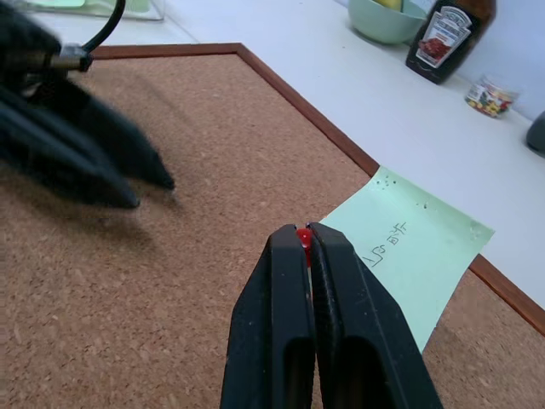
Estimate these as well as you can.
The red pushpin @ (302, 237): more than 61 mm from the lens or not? Yes
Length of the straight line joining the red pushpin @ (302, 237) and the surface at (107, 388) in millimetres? About 96 mm
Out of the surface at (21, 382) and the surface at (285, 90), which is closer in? The surface at (21, 382)
